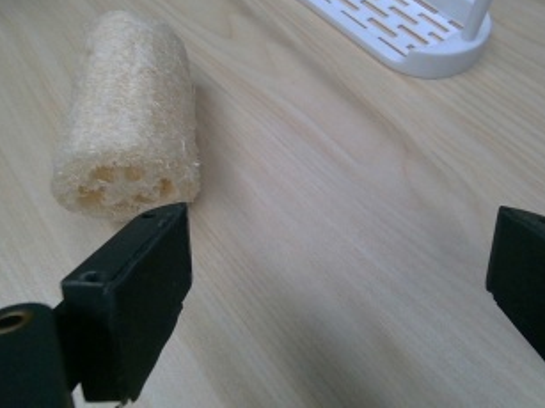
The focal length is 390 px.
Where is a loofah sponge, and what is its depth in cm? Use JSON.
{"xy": [125, 162], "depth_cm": 12.7}
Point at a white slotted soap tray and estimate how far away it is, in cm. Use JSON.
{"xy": [405, 22], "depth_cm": 22.9}
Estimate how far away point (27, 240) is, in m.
0.159
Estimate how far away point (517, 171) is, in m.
0.177
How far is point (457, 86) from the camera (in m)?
0.205
